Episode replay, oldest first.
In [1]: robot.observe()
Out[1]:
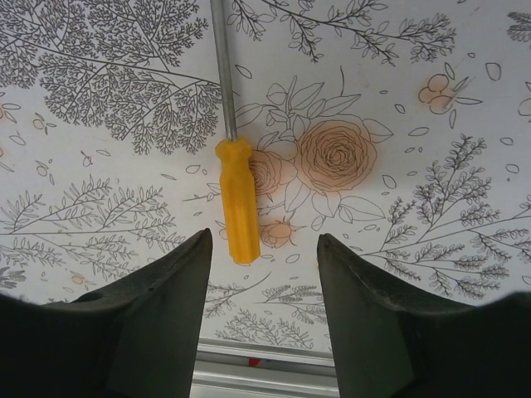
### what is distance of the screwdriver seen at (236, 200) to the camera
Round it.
16 cm from the camera.

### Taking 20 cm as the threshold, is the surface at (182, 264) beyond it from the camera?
no

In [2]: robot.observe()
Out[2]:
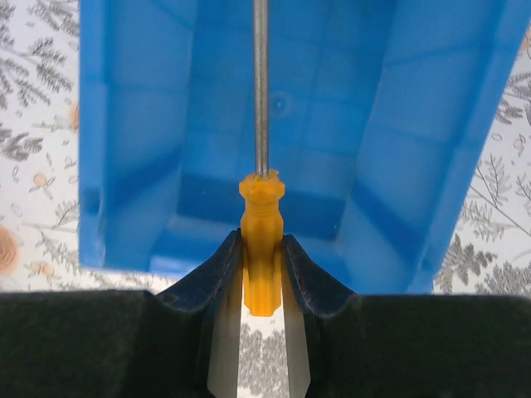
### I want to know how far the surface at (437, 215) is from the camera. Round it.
Close to 13 cm.

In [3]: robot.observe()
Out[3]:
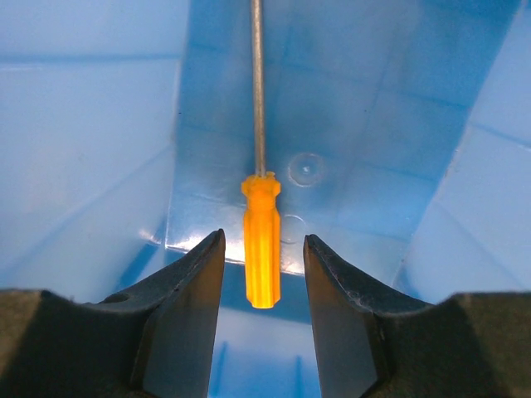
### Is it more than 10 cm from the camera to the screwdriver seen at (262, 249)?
yes

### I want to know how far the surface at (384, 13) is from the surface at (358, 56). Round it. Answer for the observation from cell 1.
I'd say 2 cm.

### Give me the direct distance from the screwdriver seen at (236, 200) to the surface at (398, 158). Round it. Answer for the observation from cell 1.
It's about 8 cm.

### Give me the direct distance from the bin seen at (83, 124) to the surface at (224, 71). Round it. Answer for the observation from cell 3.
Estimated: 7 cm.

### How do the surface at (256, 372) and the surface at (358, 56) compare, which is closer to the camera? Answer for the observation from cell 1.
That's the surface at (358, 56).

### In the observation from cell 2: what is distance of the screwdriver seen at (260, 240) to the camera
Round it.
13 cm, roughly.

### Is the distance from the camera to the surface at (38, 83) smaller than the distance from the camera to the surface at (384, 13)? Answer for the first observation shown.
no

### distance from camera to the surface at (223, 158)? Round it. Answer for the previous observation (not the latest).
Roughly 24 cm.

